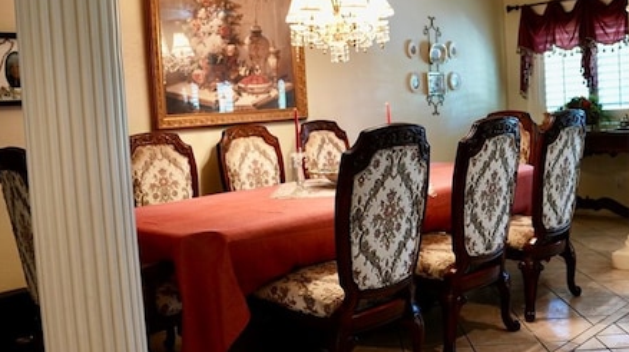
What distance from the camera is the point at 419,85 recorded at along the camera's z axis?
5899 mm

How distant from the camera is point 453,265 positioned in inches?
111

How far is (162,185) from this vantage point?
3.81m

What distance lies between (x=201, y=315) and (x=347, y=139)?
2742 millimetres

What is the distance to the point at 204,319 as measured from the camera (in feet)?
7.74

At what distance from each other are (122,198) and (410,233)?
136 cm

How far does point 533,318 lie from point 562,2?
3963 millimetres

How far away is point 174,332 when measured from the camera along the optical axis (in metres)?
3.14

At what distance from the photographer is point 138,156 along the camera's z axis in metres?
3.71

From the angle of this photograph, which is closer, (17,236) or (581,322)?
(17,236)

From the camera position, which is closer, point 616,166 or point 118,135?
point 118,135

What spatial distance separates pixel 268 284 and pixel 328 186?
3.33 ft

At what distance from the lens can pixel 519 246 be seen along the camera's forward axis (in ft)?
10.7

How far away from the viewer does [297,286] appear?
8.11ft

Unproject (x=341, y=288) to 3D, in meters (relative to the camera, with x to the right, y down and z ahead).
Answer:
(0.10, 0.42, 2.38)

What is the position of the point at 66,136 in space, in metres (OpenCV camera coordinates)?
(-0.55, -0.09, 1.37)

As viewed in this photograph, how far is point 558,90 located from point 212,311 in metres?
5.19

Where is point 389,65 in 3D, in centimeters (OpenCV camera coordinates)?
(66, -99, 561)

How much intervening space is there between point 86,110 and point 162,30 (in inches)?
112

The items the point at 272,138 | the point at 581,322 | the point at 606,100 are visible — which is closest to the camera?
the point at 581,322

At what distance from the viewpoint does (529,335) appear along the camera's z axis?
3090mm

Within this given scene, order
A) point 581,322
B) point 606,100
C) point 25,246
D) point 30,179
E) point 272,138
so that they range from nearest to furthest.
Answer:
point 30,179
point 25,246
point 581,322
point 272,138
point 606,100

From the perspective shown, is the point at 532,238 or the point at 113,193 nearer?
the point at 113,193
